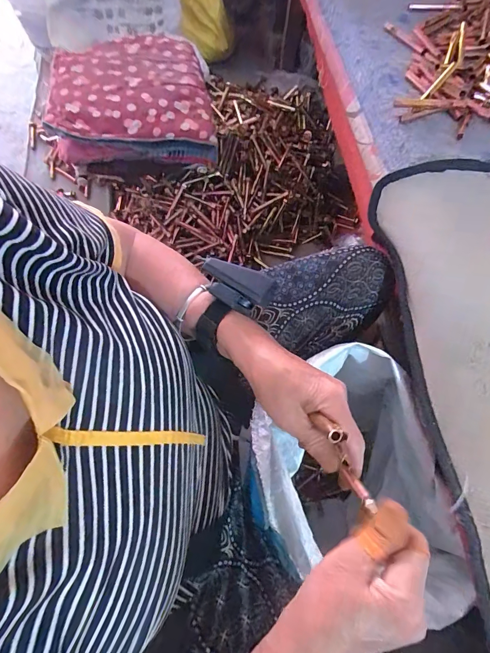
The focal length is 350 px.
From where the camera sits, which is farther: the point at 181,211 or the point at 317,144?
the point at 317,144

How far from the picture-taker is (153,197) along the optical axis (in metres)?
0.868

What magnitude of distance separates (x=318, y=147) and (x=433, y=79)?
45.6cm

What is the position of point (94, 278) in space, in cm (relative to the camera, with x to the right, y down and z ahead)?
(-12.2, -3.9, 28.5)

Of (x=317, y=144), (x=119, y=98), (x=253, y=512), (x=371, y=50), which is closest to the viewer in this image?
(x=253, y=512)

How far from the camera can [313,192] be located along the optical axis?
35.20 inches

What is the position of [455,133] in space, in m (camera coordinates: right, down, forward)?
(0.277, -0.254, 0.465)

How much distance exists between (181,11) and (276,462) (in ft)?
4.661

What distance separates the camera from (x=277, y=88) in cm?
123.1

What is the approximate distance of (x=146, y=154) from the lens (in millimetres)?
753

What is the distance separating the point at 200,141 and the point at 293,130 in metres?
0.286

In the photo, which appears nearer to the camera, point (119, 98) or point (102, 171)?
point (119, 98)

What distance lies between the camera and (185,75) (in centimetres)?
77.5

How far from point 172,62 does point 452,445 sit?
917mm

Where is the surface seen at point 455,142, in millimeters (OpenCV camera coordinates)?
(273, -239, 458)

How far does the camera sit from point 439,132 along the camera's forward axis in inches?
18.42

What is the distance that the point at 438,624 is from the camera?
0.373 meters

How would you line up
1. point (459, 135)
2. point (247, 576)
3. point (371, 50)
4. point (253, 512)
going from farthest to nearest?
point (371, 50) → point (459, 135) → point (253, 512) → point (247, 576)

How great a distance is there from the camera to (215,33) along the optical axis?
47.37 inches

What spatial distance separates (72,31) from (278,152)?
767mm

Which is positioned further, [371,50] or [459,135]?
[371,50]

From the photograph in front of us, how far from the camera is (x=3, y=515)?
0.165m

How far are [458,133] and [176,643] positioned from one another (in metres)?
0.656
